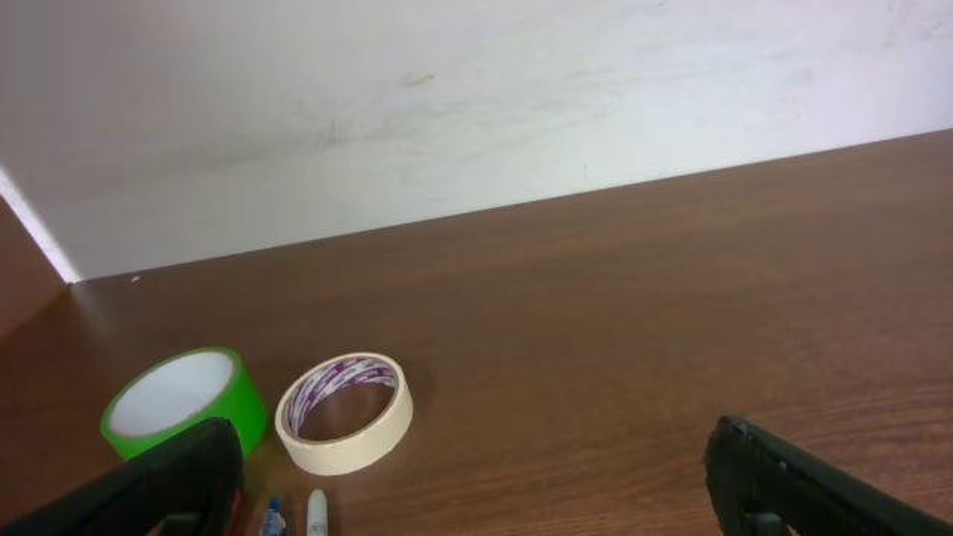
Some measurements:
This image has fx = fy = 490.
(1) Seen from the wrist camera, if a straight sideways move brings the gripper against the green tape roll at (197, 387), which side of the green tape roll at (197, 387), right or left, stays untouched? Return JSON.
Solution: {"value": "left"}
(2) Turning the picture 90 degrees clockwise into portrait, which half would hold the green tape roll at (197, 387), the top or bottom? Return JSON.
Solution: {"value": "top"}
